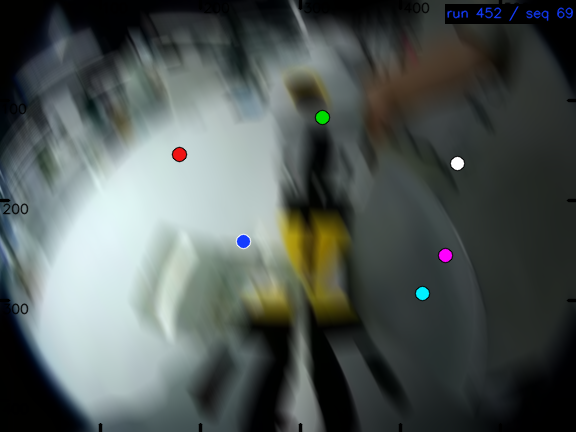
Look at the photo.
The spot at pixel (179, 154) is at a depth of 0.584 m.
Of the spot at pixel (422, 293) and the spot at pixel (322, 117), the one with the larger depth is the spot at pixel (422, 293).
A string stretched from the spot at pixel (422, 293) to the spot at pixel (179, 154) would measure 0.778 m.
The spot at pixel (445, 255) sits 0.185 m from the camera.
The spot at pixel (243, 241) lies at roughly 0.356 m from the camera.
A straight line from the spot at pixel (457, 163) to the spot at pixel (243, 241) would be 2.054 m long.
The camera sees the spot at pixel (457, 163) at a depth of 1.362 m.
